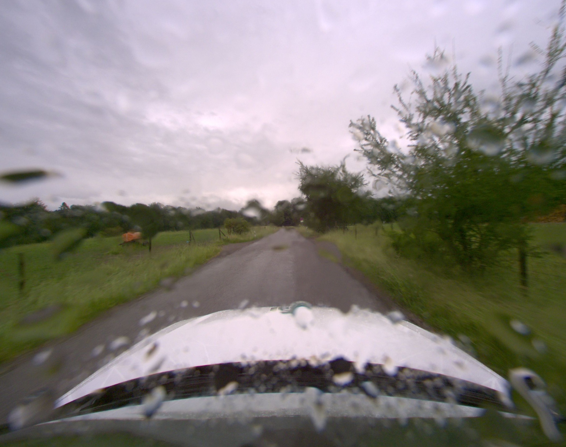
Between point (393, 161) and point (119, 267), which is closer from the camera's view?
point (393, 161)

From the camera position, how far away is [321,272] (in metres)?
6.75

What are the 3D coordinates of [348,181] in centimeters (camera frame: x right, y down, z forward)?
(682, -425, 2392)

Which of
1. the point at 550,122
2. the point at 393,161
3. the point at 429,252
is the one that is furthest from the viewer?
the point at 393,161

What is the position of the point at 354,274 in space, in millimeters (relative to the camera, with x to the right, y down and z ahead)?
(2077, 1433, 6696)

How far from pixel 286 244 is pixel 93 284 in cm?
1061

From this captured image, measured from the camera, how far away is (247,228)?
2761cm

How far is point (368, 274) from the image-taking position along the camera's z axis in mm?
6391

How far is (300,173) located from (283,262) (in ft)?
56.4

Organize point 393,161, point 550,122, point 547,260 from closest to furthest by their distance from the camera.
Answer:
point 550,122
point 393,161
point 547,260

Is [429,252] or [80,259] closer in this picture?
[429,252]

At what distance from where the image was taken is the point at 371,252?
26.1ft

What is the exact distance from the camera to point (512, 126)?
3529mm

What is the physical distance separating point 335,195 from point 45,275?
20.2 metres

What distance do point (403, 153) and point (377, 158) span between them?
617 mm

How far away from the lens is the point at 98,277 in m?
6.82

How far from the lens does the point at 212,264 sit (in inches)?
352

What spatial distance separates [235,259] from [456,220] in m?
7.79

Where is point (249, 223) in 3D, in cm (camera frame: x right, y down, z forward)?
(-408, 4, 2851)

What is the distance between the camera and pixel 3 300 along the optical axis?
188 inches

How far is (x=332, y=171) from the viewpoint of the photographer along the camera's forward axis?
22487 mm

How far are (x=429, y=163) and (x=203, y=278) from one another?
251 inches

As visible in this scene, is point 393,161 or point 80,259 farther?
point 80,259
